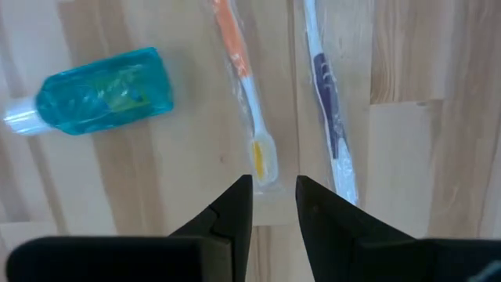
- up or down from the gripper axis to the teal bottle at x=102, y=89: up
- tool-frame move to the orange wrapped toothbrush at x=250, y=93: 0.4 inches to the left / 1.1 inches up / 2.3 inches forward
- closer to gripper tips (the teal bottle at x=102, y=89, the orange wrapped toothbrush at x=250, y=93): orange wrapped toothbrush
